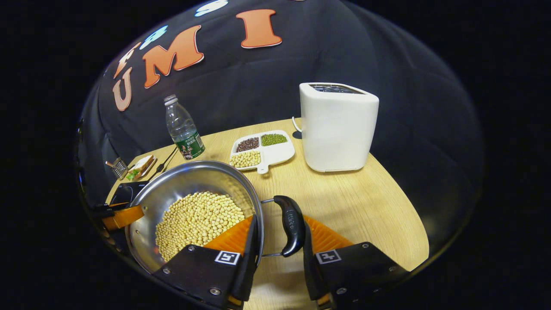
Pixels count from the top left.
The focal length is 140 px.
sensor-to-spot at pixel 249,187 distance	6.3 inches
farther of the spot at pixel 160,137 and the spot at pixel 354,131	the spot at pixel 160,137
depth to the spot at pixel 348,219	6.3 inches
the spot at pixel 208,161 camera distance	8.5 inches
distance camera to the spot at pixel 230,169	7.6 inches
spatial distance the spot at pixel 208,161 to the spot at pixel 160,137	24.9 inches
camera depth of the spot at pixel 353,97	5.8 inches
